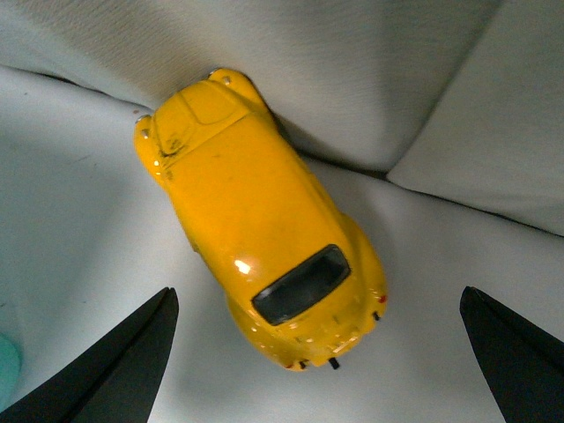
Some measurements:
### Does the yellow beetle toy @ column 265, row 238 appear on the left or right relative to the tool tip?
left

